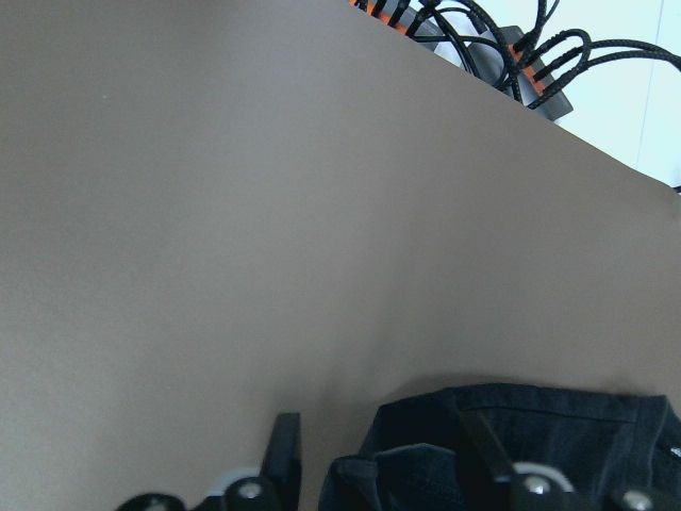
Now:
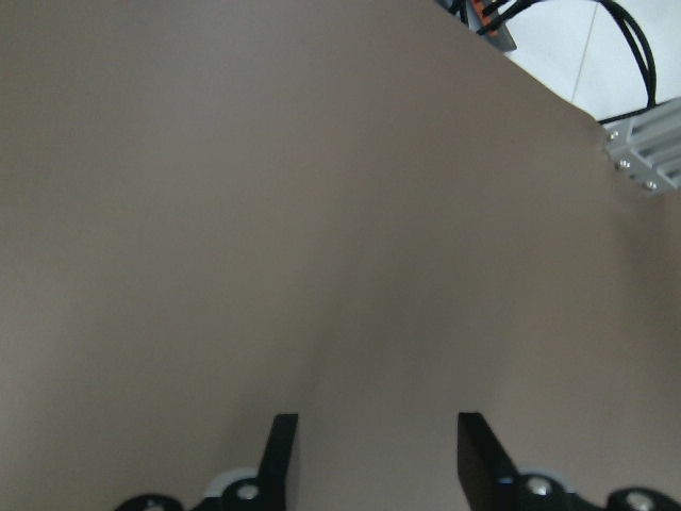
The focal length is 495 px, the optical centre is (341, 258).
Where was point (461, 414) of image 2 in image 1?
on the gripper
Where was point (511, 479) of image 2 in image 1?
on the gripper
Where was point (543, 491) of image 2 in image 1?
on the gripper
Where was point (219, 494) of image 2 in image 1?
on the gripper
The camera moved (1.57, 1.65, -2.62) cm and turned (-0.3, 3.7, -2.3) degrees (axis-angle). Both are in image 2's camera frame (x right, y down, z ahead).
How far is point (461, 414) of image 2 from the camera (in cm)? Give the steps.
Same point in image 1: it moves with the camera, so can't triangulate
Estimated depth ≈ 14.1 cm
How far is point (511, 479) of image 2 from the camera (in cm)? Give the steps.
Same point in image 1: it moves with the camera, so can't triangulate
Estimated depth ≈ 11.1 cm
